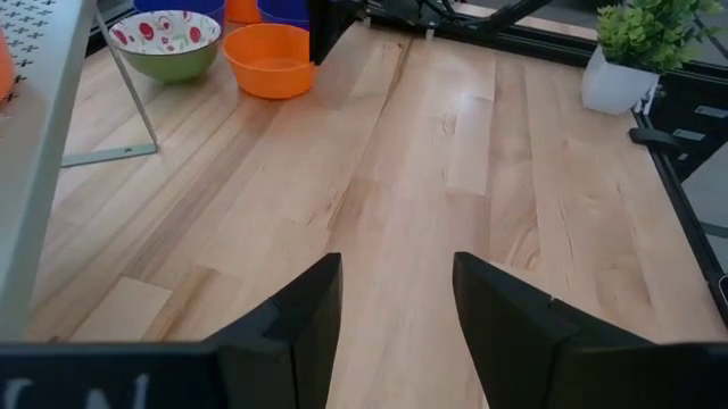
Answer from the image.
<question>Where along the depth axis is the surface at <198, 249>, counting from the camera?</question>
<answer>about 30 cm</answer>
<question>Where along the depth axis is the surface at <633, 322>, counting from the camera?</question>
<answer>about 30 cm</answer>
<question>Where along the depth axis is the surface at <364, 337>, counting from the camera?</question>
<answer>about 27 cm</answer>
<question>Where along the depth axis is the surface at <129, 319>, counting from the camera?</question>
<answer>about 26 cm</answer>
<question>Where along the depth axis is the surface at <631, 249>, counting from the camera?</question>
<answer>about 35 cm</answer>
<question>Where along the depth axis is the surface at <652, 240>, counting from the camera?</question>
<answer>about 36 cm</answer>
